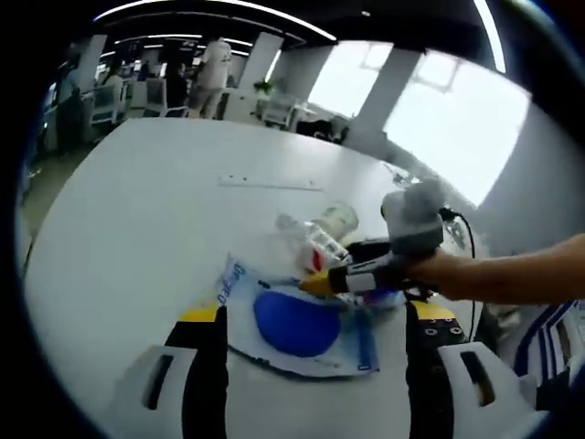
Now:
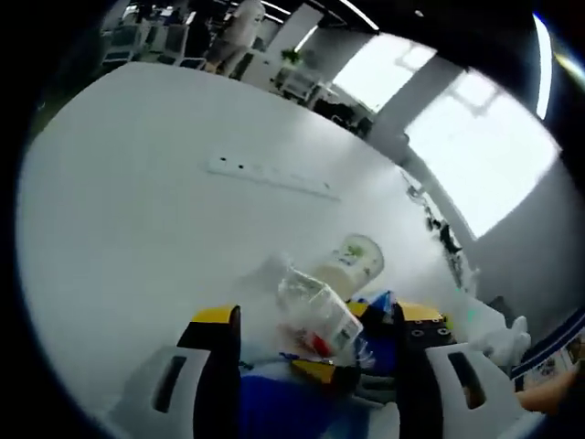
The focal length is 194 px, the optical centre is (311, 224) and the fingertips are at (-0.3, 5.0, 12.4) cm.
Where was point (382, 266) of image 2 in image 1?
[357, 220]
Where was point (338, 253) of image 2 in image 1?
[321, 214]
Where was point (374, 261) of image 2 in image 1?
[346, 214]
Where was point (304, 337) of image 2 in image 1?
[306, 262]
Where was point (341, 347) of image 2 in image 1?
[334, 262]
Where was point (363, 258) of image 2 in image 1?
[337, 212]
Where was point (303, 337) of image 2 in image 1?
[305, 264]
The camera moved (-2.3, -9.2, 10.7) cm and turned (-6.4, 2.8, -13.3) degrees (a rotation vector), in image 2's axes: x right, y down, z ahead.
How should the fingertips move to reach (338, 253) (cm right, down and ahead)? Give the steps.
In image 1: (321, 214)
Lens distortion: small
Corrected for the turn = (321, 214) rotated by (6.4, -2.8, 13.3) degrees = (316, 194)
Shift in y = 194 - 253 = -59 px
Pixels from centre = 194 - 224 = -30 px
Depth = (focal length × move down - pixels from centre × move ahead) / shift = (194 × (-9.2) - (-30) × 10.7) / (-59) = (-1784.8 - (-321)) / (-59) = -1463.8 / (-59) = 24.8 cm
Right of the camera = (x - centre x) × depth / focal length = (338 - 311) × 24.8 / 194 = 3.5 cm
Down from the camera = (y - centre y) × depth / focal length = (253 - 224) × 24.8 / 194 = 3.7 cm
Offset = (right, down, depth) - fingertips = (3.5, 3.7, 24.8) - (-0.3, 5.0, 12.4) = (3.8, -1.3, 12.4) cm
Would closing now pinch that exact spot? no
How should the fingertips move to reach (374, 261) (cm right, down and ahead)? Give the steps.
In image 1: (346, 214)
Lens distortion: small
Corrected for the turn = (346, 214) rotated by (6.4, -2.8, 13.3) degrees = (341, 200)
Shift in y = 200 - 261 = -61 px
Pixels from centre = 200 - 224 = -24 px
Depth = (focal length × move down - pixels from centre × move ahead) / shift = (194 × (-9.2) - (-24) × 10.7) / (-61) = (-1784.8 - (-256.8)) / (-61) = -1528 / (-61) = 25.0 cm
Right of the camera ≈ 8.5 cm
Down from the camera ≈ 4.9 cm
Offset = (right, down, depth) - fingertips = (8.5, 4.9, 25.0) - (-0.3, 5.0, 12.4) = (8.8, -0.1, 12.6) cm
Would closing now pinch that exact spot? no
